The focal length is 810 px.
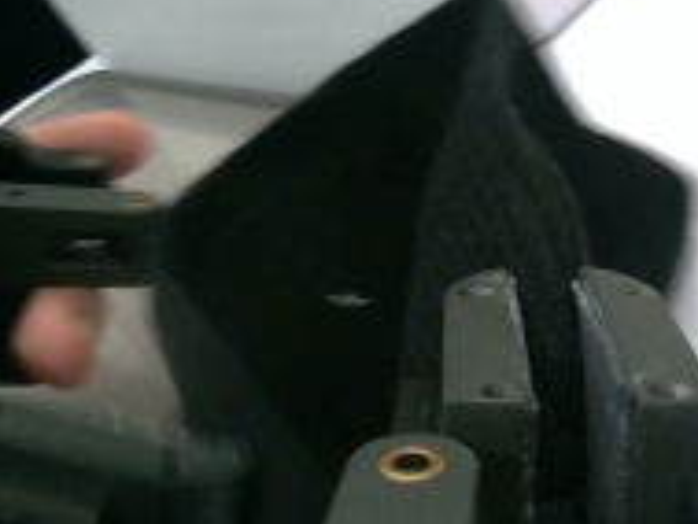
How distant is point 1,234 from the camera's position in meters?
0.171

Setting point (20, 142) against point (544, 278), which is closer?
point (544, 278)

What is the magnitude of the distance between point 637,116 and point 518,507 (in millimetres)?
194

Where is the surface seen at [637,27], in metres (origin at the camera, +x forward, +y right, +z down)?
(0.280, 0.104, -0.085)

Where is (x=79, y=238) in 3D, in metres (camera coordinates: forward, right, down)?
(0.174, -0.053, -0.005)

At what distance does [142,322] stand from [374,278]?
14.7 centimetres

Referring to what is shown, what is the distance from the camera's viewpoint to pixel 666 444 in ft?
0.232

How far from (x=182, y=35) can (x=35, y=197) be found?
0.216 m

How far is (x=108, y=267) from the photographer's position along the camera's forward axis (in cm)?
17.6

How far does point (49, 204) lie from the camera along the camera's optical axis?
0.566 feet

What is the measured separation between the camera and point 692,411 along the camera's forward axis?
0.069m

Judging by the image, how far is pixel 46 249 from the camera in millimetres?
173

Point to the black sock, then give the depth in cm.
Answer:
[312,278], 15.1 cm

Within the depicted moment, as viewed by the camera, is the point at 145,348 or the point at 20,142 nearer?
the point at 20,142

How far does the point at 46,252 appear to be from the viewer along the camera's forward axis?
173 millimetres

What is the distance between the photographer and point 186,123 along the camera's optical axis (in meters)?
0.385

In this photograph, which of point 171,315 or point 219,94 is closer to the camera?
point 171,315

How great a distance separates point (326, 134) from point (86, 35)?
34.3cm
